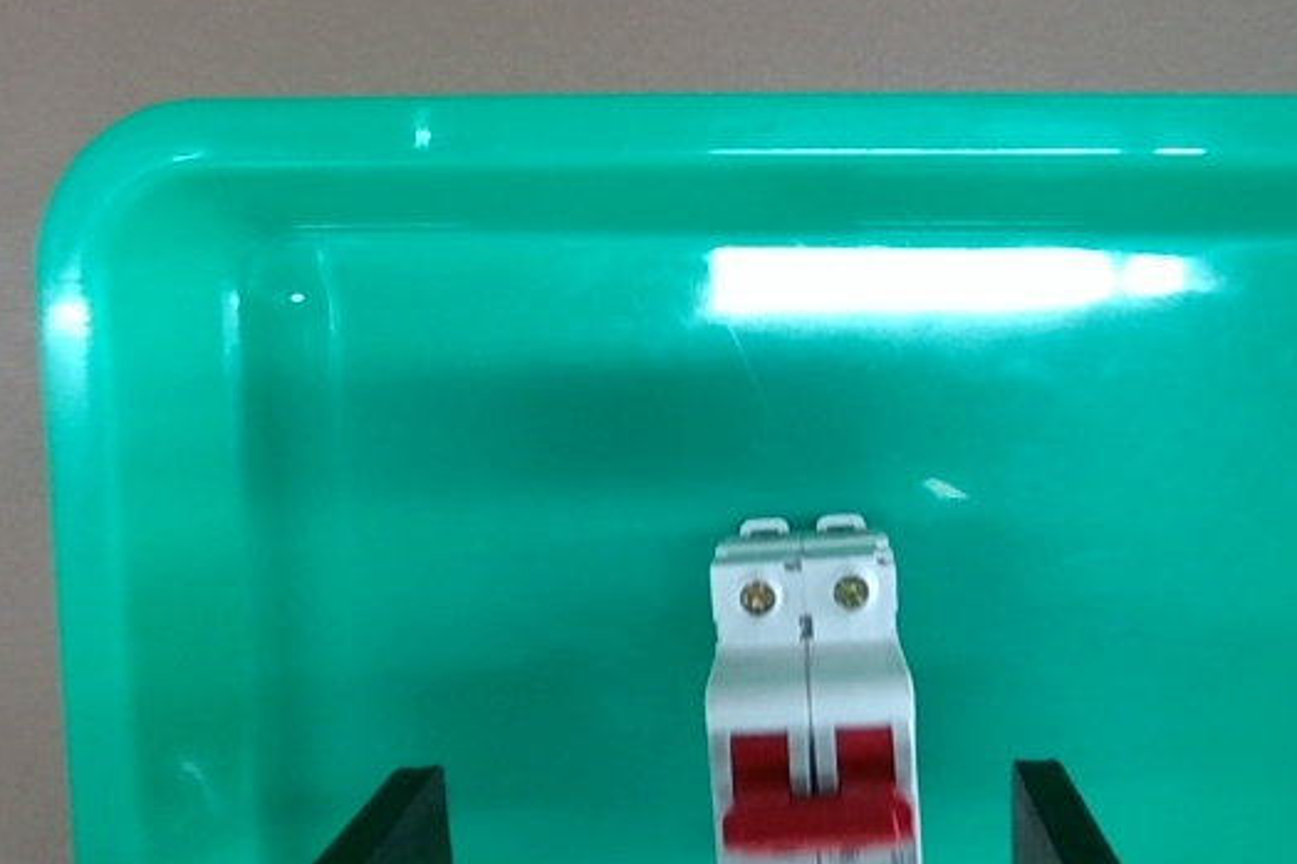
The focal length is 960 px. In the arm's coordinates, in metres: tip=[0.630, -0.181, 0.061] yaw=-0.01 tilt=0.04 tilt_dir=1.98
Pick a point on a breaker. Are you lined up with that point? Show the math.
Breaker: at (813, 686)
Going straight down, the gripper lands at: (729, 781)
Gap right in the image ≈ 0.015 m
Gap up in the image ≈ 0.015 m
Image right, in the arm's axes = (cos(yaw), sin(yaw)) = (cos(-0.01), sin(-0.01)) = (1.000, -0.010)
Image up, in the arm's axes = (-sin(yaw), cos(yaw)) = (0.010, 1.000)
Move = gap right × image right + gap up × image up = 0.015 × (1.000, -0.010) + 0.015 × (0.010, 1.000) = (0.015, 0.015) m
Target = tip + move = (0.630, -0.181) + (0.015, 0.015) = (0.645, -0.166) m
Distance to move = √(0.015² + 0.015²) = 0.021 m
Lined up (within 0.02 m)? 0.021 ≥ 0.02, so no
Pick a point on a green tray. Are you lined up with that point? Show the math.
Green tray: at (1191, 389)
Going straight down, the gripper lands at: (729, 781)
Gap right in the image ≈ 0.103 m
Gap up in the image ≈ 0.064 m
Image right, in the arm's axes = (cos(yaw), sin(yaw)) = (cos(-0.01), sin(-0.01)) = (1.000, -0.010)
Image up, in the arm's axes = (-sin(yaw), cos(yaw)) = (0.010, 1.000)
Move = gap right × image right + gap up × image up = 0.103 × (1.000, -0.010) + 0.064 × (0.010, 1.000) = (0.104, 0.063) m
Target = tip + move = (0.630, -0.181) + (0.104, 0.063) = (0.734, -0.118) m
Distance to move = √(0.104² + 0.063²) = 0.122 m
Lined up (within 0.02 m)? 0.122 ≥ 0.02, so no
